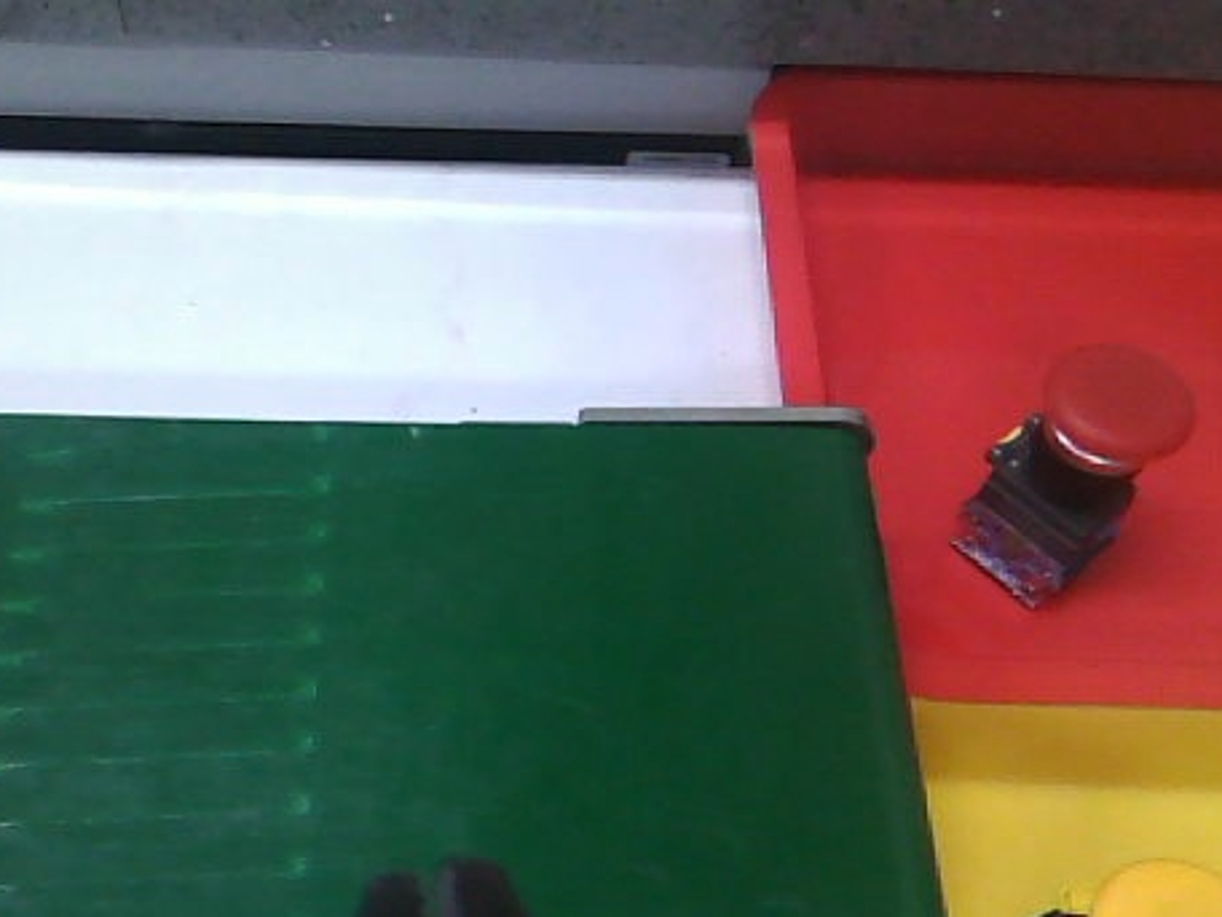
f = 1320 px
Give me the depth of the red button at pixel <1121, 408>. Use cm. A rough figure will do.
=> Estimated at 35 centimetres.
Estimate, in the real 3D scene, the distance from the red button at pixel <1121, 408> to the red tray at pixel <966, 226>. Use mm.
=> Somewhere around 164 millimetres.
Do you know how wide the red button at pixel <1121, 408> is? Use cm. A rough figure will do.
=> Just about 4 centimetres.
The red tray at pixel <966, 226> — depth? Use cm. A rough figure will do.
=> About 48 centimetres.
